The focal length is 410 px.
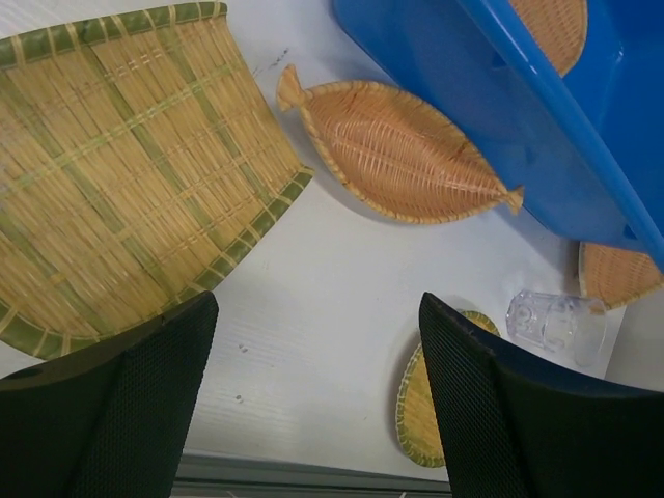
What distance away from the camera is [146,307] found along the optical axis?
253 millimetres

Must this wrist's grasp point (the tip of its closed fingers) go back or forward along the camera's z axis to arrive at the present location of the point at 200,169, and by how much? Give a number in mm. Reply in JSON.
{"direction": "forward", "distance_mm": 119}

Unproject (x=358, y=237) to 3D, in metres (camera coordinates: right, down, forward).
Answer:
(0.024, -0.014, 0.370)

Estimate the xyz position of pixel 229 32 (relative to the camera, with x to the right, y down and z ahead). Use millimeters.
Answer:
(-65, -140, 257)

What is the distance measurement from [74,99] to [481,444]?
0.839 ft

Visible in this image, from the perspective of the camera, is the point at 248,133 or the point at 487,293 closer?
the point at 248,133

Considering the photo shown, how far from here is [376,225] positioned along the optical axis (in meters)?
0.380

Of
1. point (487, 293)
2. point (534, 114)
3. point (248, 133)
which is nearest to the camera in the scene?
point (248, 133)

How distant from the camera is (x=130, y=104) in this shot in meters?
0.240

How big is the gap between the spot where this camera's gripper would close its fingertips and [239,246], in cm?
13.9

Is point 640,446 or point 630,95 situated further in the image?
point 630,95

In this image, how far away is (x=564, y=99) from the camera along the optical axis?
27.0 centimetres

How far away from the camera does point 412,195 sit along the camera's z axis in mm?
386

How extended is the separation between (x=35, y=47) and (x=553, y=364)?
10.08 inches

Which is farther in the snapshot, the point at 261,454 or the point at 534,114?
the point at 261,454

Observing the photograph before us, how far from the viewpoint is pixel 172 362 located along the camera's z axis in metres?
0.108

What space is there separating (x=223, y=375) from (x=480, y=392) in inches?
10.40

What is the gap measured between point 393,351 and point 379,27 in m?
0.293

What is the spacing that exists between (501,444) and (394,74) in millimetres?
335

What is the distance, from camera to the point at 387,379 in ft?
1.365

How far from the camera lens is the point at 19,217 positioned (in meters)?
0.222

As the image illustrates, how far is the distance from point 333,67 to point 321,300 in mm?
195

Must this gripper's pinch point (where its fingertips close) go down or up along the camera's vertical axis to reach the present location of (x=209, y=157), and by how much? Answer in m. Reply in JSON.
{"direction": "up", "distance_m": 0.080}

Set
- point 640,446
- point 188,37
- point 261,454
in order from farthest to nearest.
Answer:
1. point 261,454
2. point 188,37
3. point 640,446

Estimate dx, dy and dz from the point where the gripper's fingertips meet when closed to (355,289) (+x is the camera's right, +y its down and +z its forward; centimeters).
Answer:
(2.7, 1.8, 22.7)

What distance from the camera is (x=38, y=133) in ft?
0.721

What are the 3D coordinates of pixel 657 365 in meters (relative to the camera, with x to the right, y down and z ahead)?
(0.574, 0.200, 0.712)
